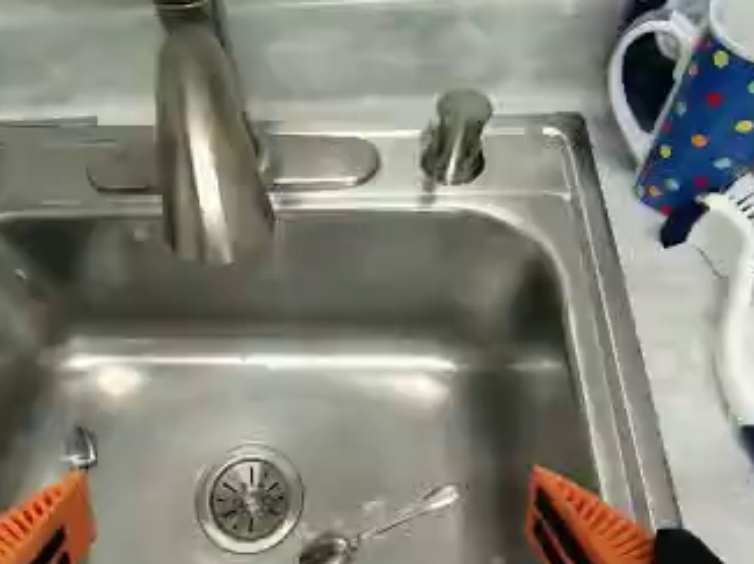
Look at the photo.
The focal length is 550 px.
From the image, the width of the drain is estimated at 11.0 centimeters.
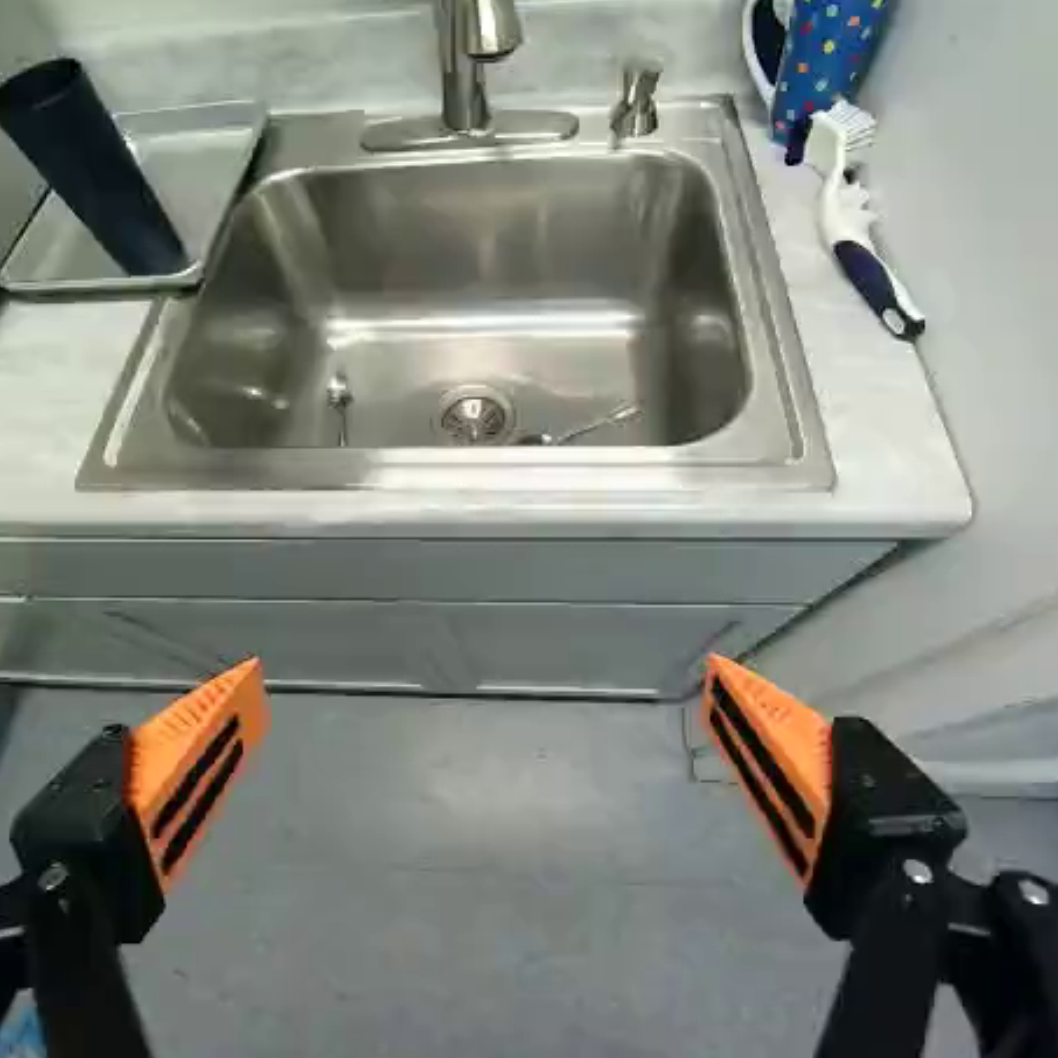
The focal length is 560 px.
From the image, the width of the dark tumbler is estimated at 7.4 centimeters.
